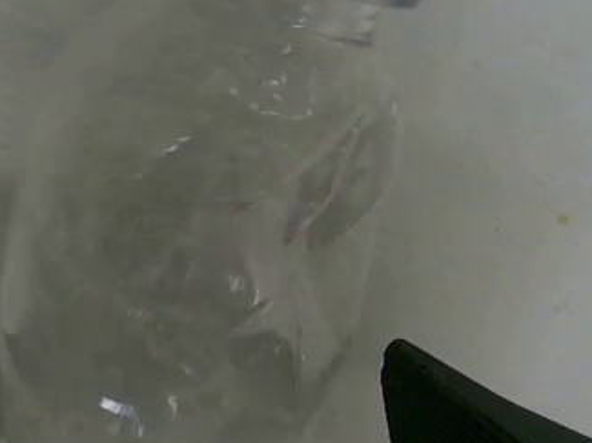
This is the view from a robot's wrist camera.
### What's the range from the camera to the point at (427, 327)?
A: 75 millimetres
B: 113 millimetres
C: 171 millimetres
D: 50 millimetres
C

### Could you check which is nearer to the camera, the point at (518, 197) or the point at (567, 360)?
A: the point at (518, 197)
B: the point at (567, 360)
A

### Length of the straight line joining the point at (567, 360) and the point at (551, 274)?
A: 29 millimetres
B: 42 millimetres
A

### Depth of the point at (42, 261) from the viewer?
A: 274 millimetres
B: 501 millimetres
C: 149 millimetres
C

